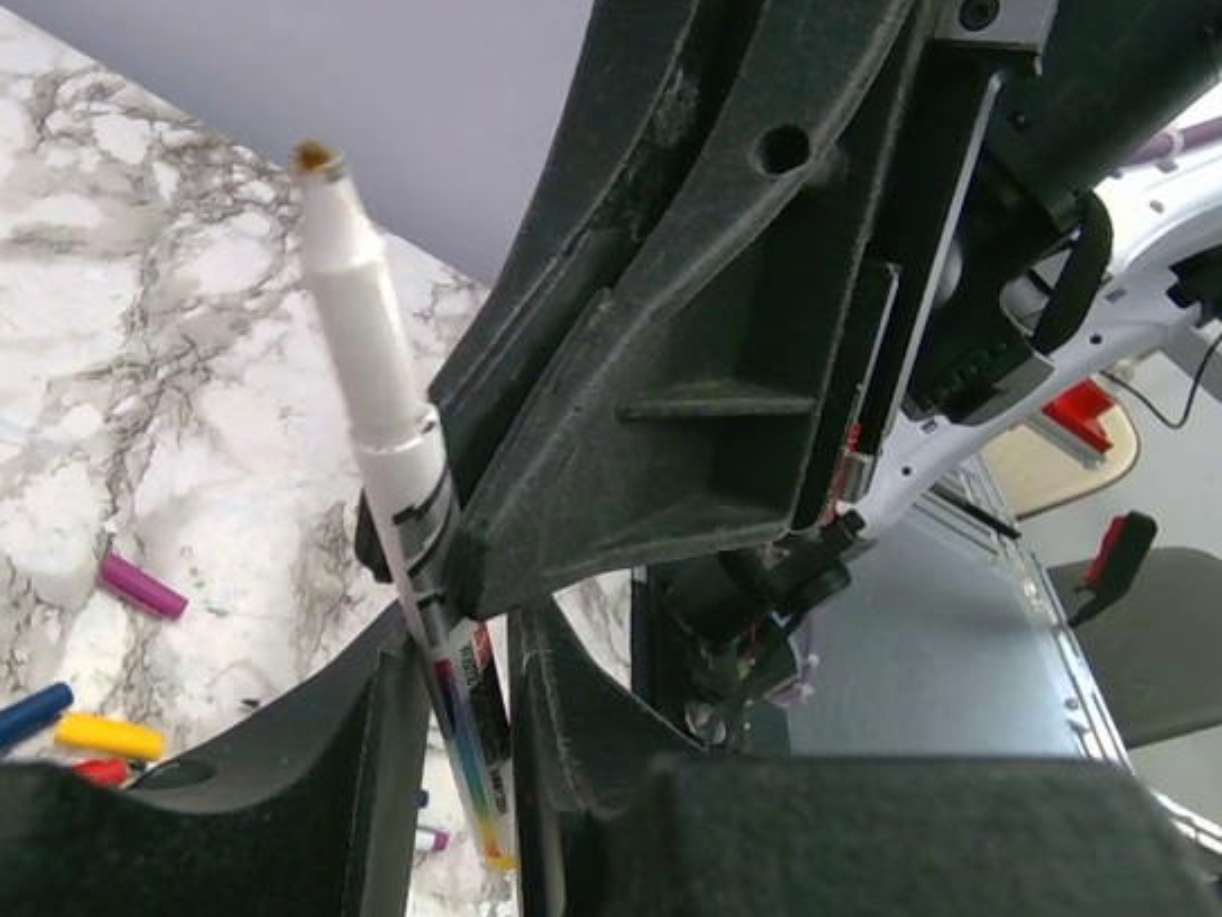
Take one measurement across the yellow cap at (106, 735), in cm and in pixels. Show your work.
Physical span ≈ 4.1 cm
Edges: (59, 727), (163, 746)
Span in the image = √((163 - 59)² + (746 - 727)²) = 106 px
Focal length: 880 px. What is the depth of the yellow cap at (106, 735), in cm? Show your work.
Distance from the camera = focal length · physical span / span in the image = 880 · 4.1 / 106 = 34.0 cm
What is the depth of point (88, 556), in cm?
40.7
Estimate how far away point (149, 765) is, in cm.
36.4
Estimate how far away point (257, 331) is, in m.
0.56
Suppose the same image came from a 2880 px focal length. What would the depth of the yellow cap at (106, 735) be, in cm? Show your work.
Distance from the camera = focal length · physical span / span in the image = 2880 · 4.1 / 106 = 111.4 cm
